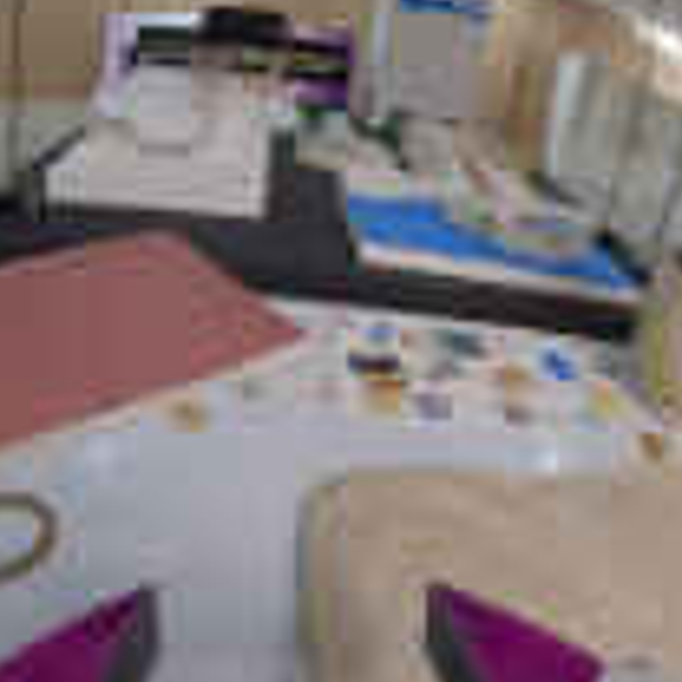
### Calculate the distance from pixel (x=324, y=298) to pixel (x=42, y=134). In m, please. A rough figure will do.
about 4.24 meters

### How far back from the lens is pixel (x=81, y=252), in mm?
about 569 millimeters

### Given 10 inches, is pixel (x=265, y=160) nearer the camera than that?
no

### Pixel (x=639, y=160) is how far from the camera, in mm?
about 5502 millimeters

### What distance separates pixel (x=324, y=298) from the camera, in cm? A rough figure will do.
about 72 centimeters

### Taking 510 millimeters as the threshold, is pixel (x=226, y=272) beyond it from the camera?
yes

